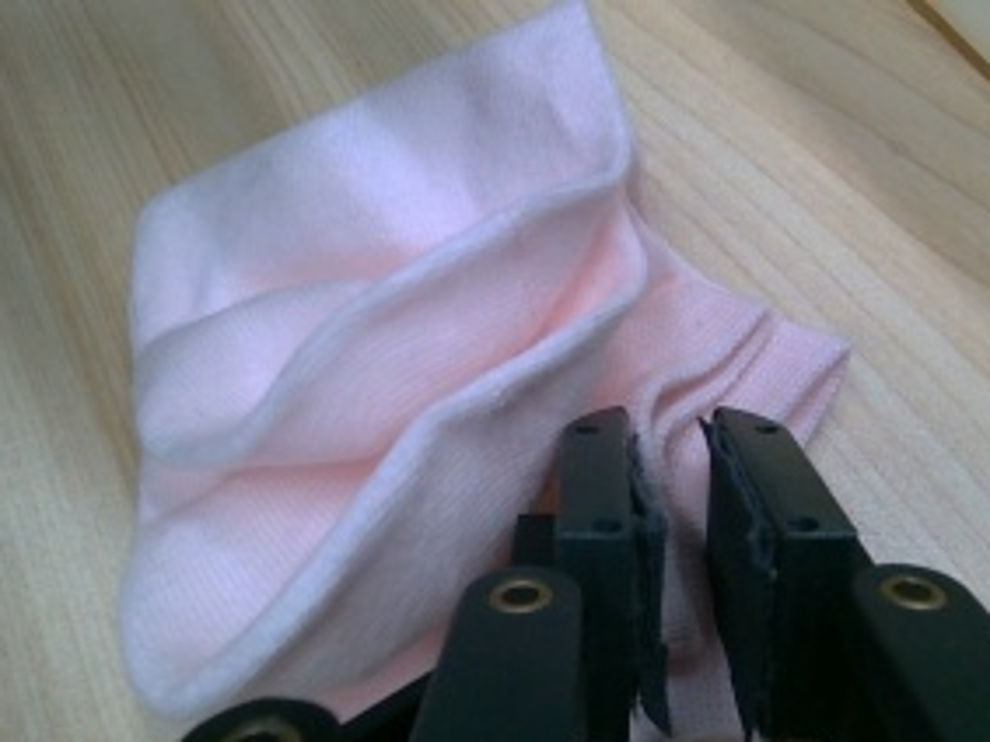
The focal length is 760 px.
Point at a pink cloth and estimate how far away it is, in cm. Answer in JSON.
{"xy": [411, 288], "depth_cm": 9.3}
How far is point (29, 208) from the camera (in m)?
0.143
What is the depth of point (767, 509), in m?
0.068
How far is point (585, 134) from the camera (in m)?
0.107
